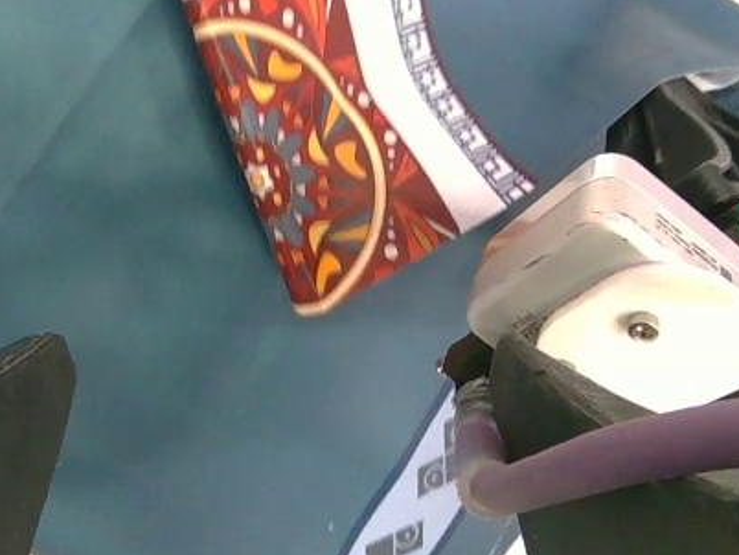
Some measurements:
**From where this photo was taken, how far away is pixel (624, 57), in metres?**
0.291 metres or so.

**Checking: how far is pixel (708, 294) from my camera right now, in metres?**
It's 0.142 metres away.

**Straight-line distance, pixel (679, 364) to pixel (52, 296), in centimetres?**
It's about 16.9 centimetres.

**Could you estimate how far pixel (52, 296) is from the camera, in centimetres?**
Looks like 21.0 centimetres.

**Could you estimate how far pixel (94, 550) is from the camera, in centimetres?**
It's 24.0 centimetres away.

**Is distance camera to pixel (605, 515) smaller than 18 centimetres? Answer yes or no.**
Yes

